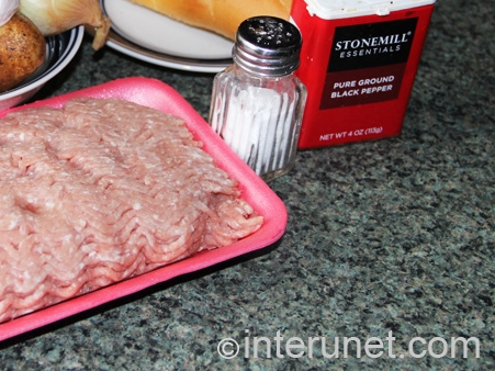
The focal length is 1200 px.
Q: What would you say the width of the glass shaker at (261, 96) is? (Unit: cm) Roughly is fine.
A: 5
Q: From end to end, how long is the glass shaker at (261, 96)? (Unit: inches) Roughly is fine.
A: 3
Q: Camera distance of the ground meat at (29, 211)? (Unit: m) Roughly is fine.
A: 0.61
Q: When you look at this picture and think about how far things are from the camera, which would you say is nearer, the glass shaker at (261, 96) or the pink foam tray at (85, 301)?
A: pink foam tray
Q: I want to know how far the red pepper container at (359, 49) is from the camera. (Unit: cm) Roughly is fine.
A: 67
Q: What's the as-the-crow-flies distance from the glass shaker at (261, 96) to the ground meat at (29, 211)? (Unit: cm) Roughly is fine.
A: 15
